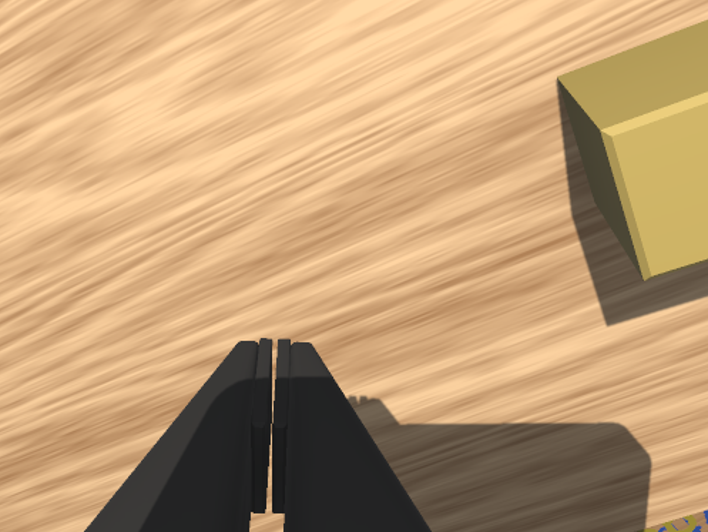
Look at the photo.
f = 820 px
1. Can you measure the surface at (x=177, y=27) to the block seen at (x=697, y=146)? Reply in plain English.
The surface at (x=177, y=27) and the block seen at (x=697, y=146) sit about 10.5 centimeters from each other.
2. The block seen at (x=697, y=146) — depth? Reply in plain English.
The distance from the camera to the block seen at (x=697, y=146) is 14.0 centimeters.
3. Depth comparison between the surface at (x=704, y=160) and the surface at (x=667, y=481): which is farther? Reply in plain English.
Of the surface at (x=704, y=160) and the surface at (x=667, y=481), the camera is farther from the surface at (x=667, y=481).
4. How far from the camera would you say the surface at (x=177, y=27) is? Reply in plain English.
The distance from the camera to the surface at (x=177, y=27) is 17.4 centimeters.
5. How much distance separates the camera from the surface at (x=681, y=107)? Reply in plain English.
Relative to the camera, the surface at (x=681, y=107) sits at a depth of 13.8 centimeters.
6. camera to the surface at (x=607, y=247) distance pls
Reply in plain English.
Measured from the camera, the surface at (x=607, y=247) is 19.3 centimeters away.
